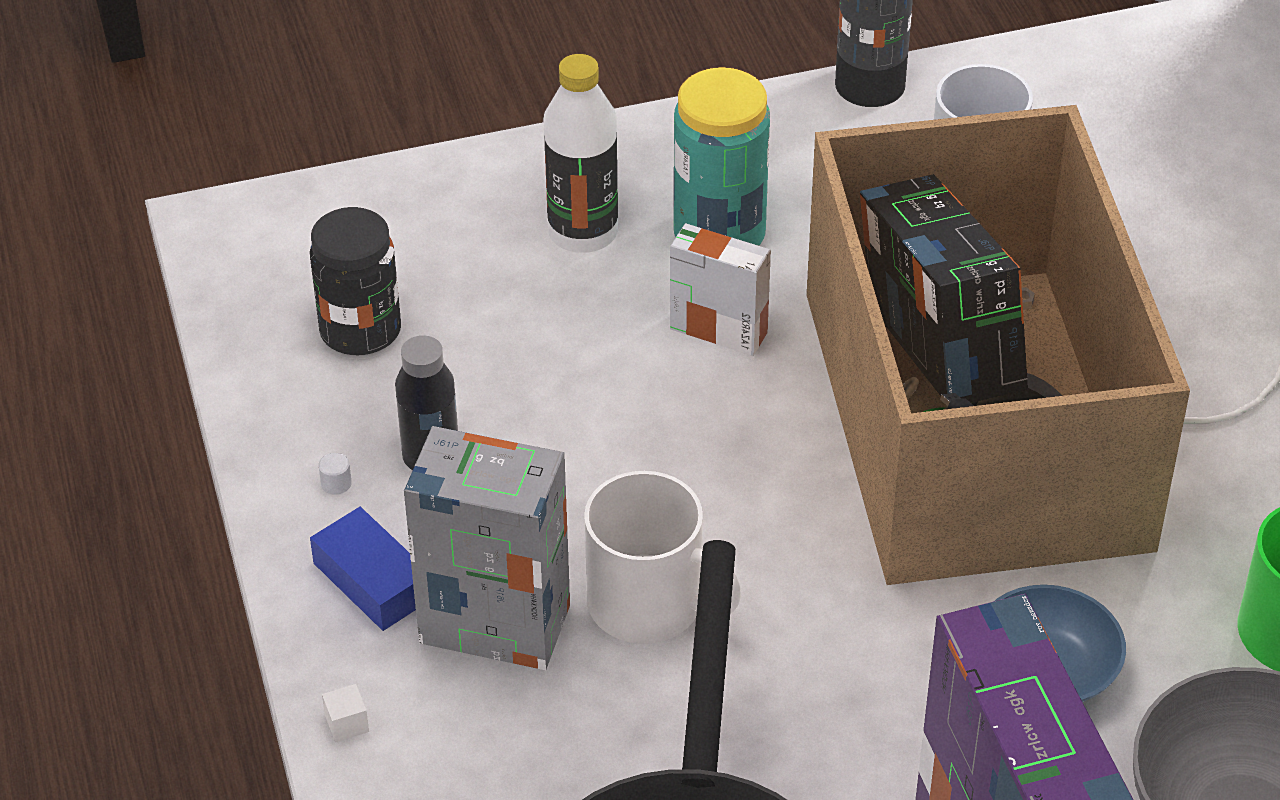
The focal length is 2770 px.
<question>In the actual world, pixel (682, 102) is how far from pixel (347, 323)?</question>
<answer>0.31 m</answer>
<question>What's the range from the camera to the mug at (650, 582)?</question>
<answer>1.90 m</answer>
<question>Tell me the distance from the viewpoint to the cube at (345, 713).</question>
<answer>1.88 m</answer>
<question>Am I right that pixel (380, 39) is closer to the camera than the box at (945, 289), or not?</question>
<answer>no</answer>
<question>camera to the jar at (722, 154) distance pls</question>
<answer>2.13 m</answer>
